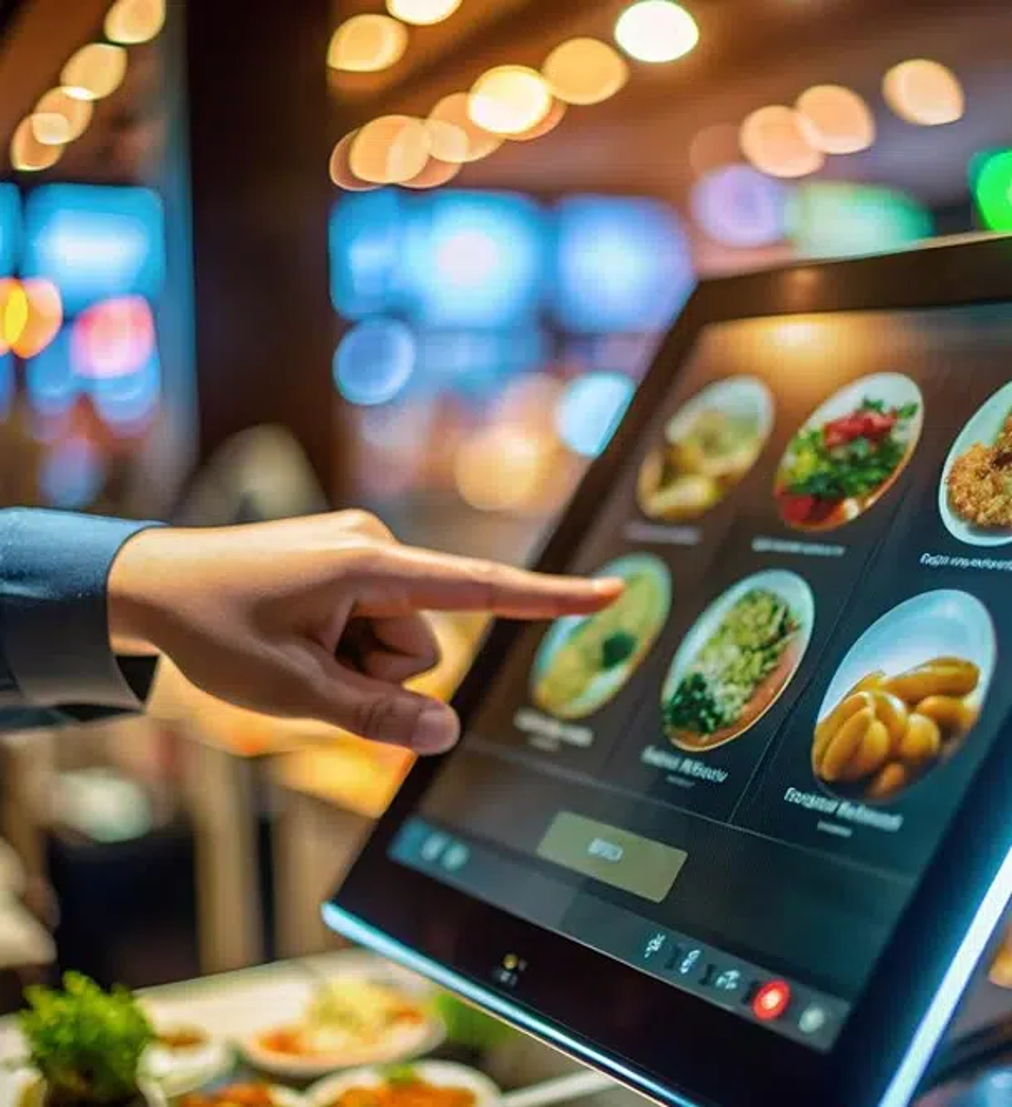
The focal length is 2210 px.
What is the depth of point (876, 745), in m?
0.956
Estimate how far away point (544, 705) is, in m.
1.143
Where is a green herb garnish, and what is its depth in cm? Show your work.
Pixel: (85, 1041)
Edge pixels: (40, 988), (133, 1096)
Size in the image = sqrt((133 - 40)^2 + (1096 - 988)^2) = 143 px
True size ≈ 8.0 cm
Distance from the camera = focal length * true size / size in the image = 2210 * 8.0 / 143 = 123.6 cm
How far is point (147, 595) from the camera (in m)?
1.141
